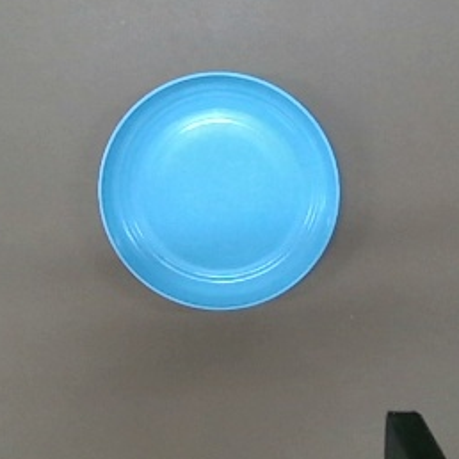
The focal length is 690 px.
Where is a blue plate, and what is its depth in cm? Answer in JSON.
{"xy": [221, 191], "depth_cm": 58.4}
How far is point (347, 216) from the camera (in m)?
0.588
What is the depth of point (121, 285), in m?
0.600
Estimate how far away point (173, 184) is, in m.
0.584
